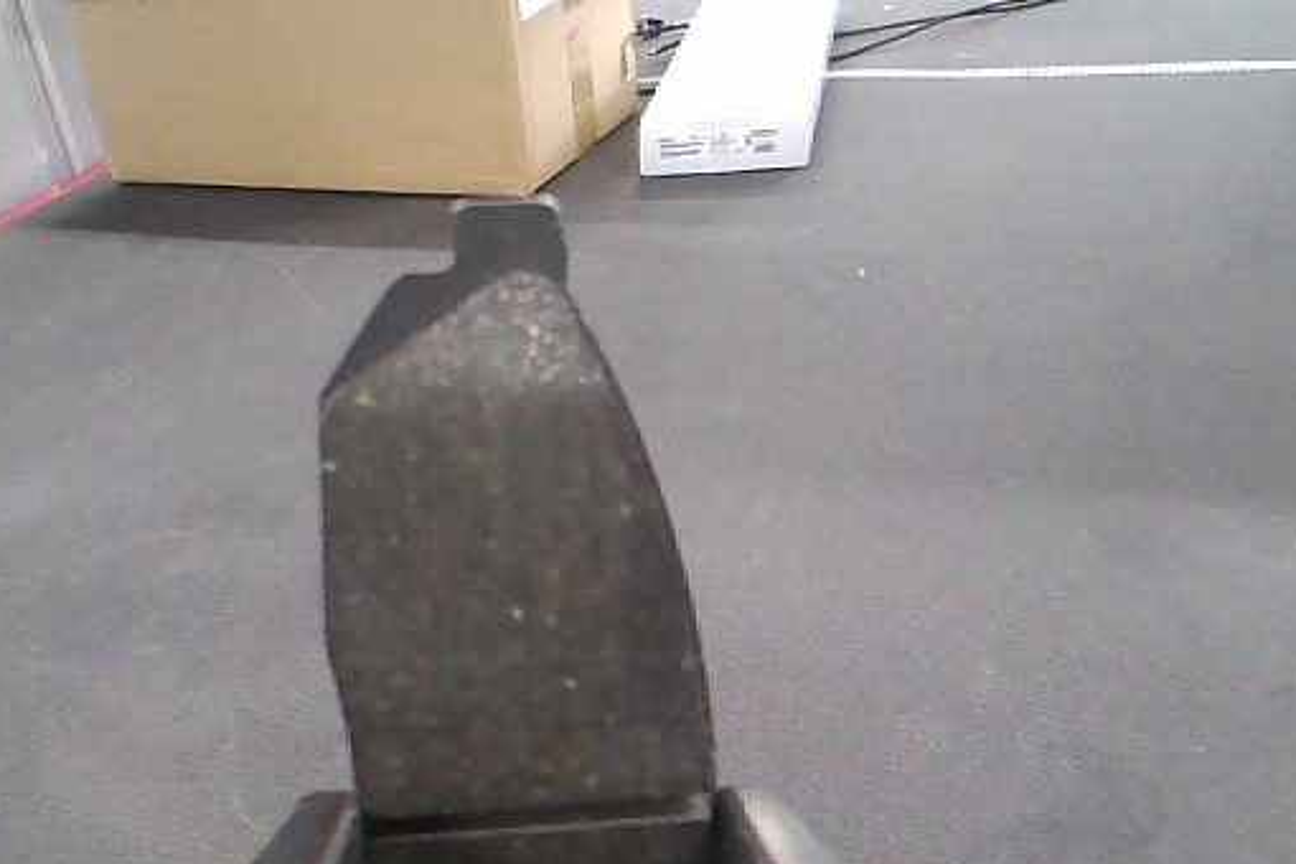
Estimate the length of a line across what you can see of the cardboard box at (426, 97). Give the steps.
True size ≈ 50.5 cm
Edges: (92, 97), (634, 97)
Size in pixels = 634 - 92 = 542 px
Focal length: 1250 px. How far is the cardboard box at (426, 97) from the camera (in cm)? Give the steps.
Depth = focal length × true size / size in pixels = 1250 × 50.5 / 542 = 116.5 cm
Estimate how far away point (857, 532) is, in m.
0.591
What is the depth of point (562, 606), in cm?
11.6
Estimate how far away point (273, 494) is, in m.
0.688
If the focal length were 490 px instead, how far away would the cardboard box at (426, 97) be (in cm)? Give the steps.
Depth = focal length × true size / size in pixels = 490 × 50.5 / 542 = 45.7 cm
